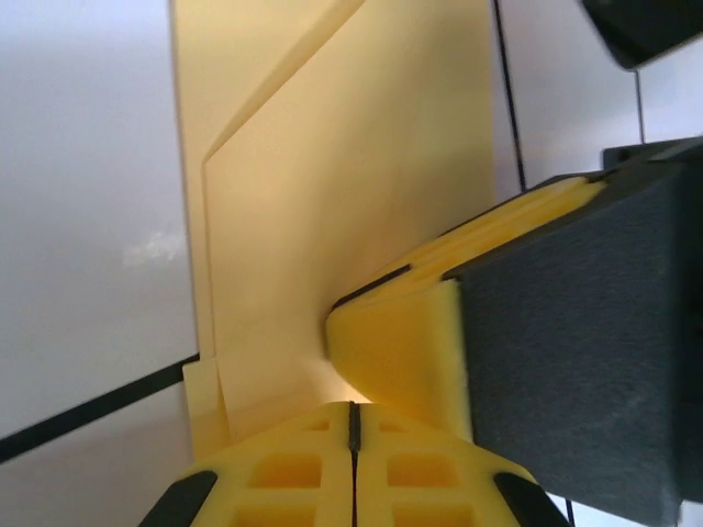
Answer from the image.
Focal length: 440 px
Does the spot at (19, 57) appear deeper in the image than the spot at (237, 83)? Return a boolean.
false
depth from camera for the spot at (433, 391)
Roughly is fine.
The camera is separated from the spot at (433, 391) by 8 cm.
For this image, determine the depth of the partly folded yellow paper sheet near (352, 165). Roughly is fine.
From where the picture was taken, the partly folded yellow paper sheet near (352, 165) is about 11 cm away.
Depth estimate for the spot at (230, 335), please. Roughly is fine.
The estimated depth of the spot at (230, 335) from the camera is 9 cm.
the depth at the spot at (400, 53)? Roughly is fine.
Measured from the camera, the spot at (400, 53) is 11 cm away.
